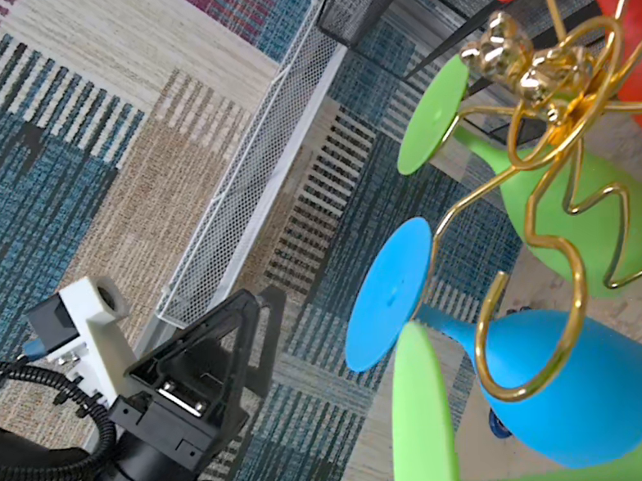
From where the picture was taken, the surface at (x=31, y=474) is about 0.37 m away.
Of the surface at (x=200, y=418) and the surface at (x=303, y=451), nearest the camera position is the surface at (x=200, y=418).
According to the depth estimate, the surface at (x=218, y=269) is 0.70 m from the camera.
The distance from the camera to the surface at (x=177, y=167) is 0.74 m.
